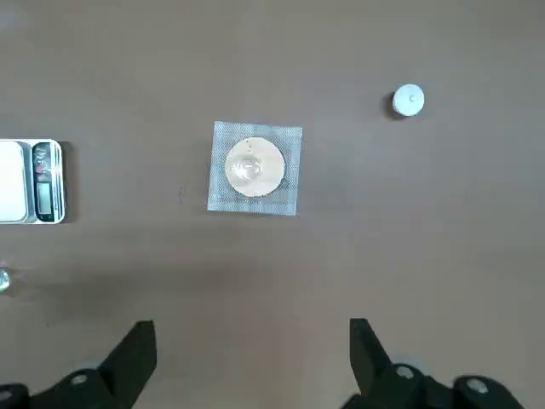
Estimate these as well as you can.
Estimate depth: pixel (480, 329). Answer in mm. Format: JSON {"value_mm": 612}
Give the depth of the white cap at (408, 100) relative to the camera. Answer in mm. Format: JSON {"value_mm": 546}
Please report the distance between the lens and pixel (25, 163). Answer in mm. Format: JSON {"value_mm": 563}
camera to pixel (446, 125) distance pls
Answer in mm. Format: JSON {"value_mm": 586}
